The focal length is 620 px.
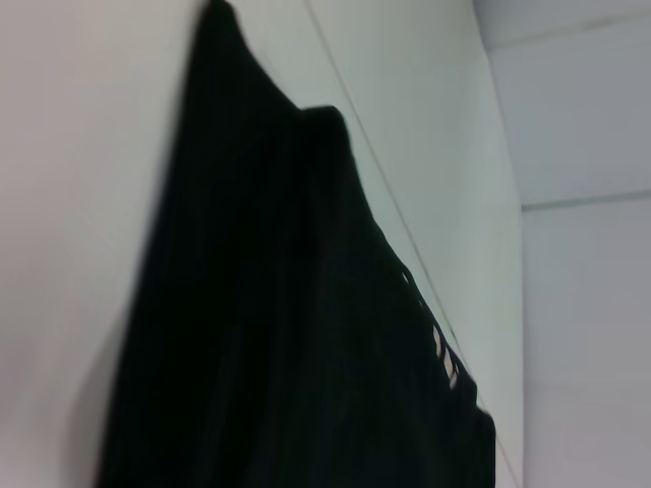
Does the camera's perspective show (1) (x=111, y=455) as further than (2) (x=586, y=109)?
No

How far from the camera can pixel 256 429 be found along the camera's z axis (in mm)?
260

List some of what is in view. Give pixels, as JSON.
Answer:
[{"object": "black shirt", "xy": [296, 325]}]

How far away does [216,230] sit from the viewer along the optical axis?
257 mm

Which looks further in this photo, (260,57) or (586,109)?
(586,109)

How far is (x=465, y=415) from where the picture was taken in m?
0.598

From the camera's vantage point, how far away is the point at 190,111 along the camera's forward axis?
0.252 metres

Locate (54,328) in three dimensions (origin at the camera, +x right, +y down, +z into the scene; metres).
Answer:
(-0.077, 0.024, 0.182)

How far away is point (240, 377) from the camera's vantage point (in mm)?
256

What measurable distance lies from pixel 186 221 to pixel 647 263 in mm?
1055

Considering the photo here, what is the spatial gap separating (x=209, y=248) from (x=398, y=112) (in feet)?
1.044

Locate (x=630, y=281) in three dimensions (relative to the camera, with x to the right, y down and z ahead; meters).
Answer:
(0.540, 0.059, 1.087)

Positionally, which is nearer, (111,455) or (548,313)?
(111,455)

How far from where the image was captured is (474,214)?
80.3cm

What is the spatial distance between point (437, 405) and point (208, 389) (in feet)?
1.099

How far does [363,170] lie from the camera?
1.430 feet

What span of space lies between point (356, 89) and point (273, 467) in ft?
0.886

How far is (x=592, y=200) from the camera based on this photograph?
121.2cm
